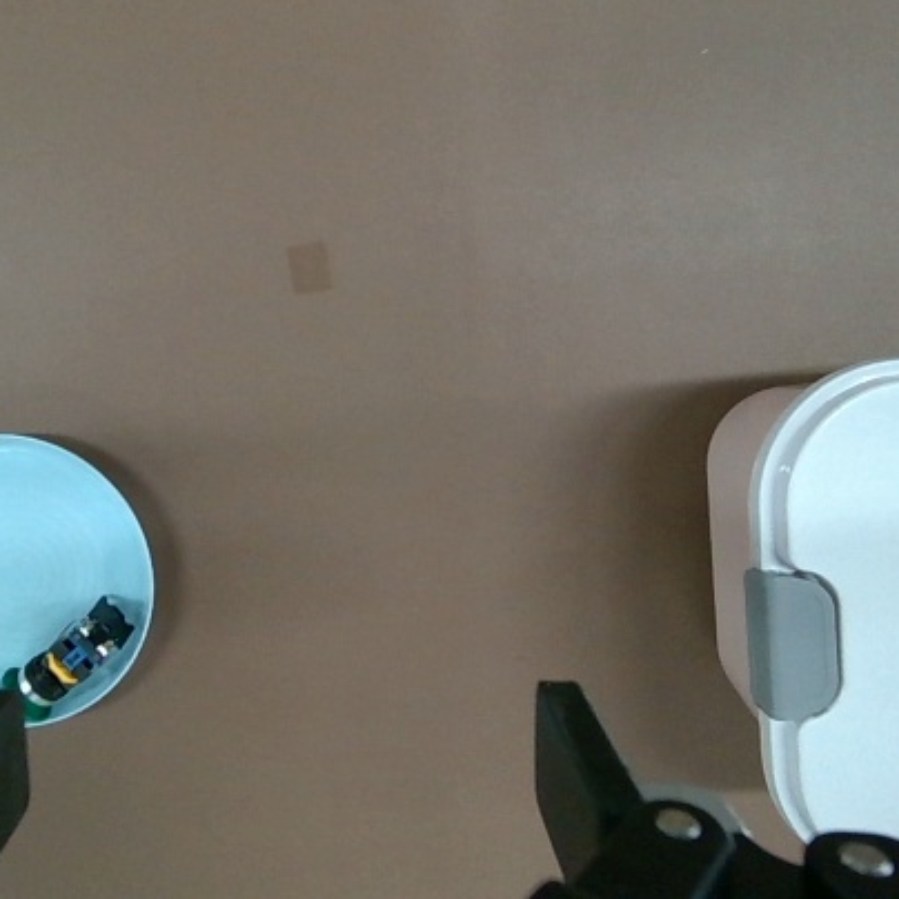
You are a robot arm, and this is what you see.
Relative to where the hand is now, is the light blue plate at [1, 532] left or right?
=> left
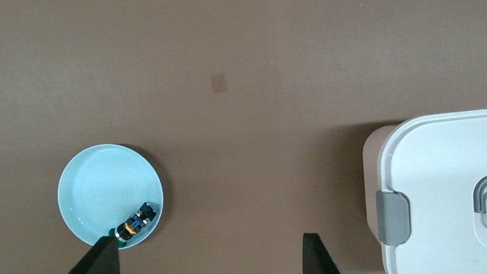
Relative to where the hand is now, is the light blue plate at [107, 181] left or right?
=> left
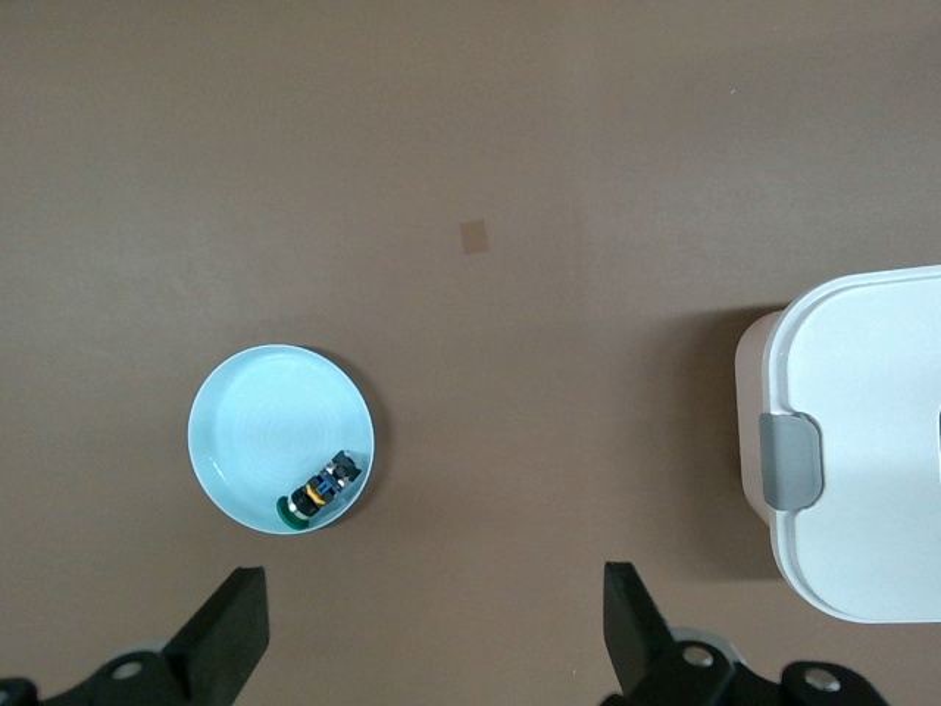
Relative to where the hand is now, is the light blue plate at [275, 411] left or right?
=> left
